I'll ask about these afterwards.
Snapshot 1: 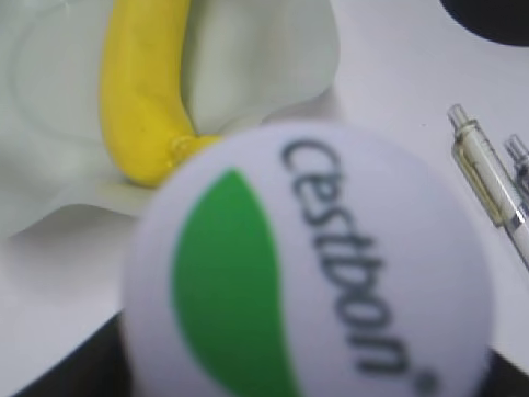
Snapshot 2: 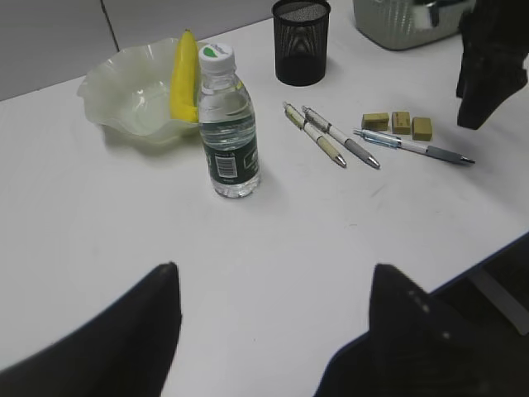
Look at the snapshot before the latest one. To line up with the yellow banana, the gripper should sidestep left.
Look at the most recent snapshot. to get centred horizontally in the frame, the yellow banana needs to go right.
